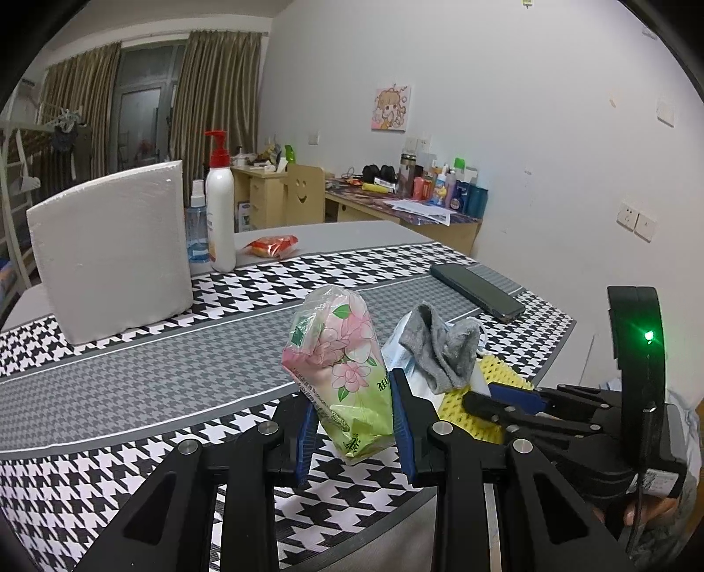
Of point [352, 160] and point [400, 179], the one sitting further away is point [352, 160].
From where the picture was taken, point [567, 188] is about 30.1 in away.
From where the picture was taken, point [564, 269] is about 34.2 in away.
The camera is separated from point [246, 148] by 119.8 in.
